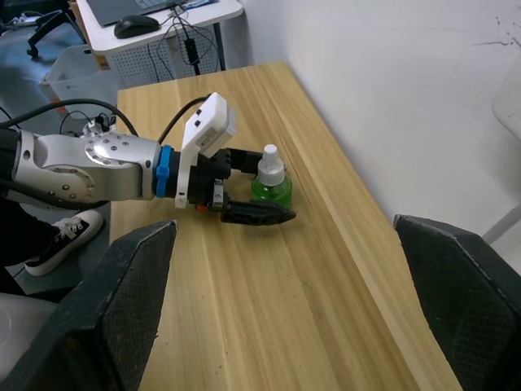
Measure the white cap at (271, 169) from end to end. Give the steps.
True size ~ 4.6 cm
Edges: (271, 144), (271, 186)
Size in pixels = 186 - 144 = 42 px
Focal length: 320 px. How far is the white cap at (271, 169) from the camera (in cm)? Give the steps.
Depth = focal length * true size / size in pixels = 320 * 4.6 / 42 = 35.0 cm
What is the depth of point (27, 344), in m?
0.314
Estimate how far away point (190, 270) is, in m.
0.323
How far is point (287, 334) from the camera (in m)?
0.278
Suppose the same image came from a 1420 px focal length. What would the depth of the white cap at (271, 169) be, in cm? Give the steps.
Depth = focal length * true size / size in pixels = 1420 * 4.6 / 42 = 155.5 cm
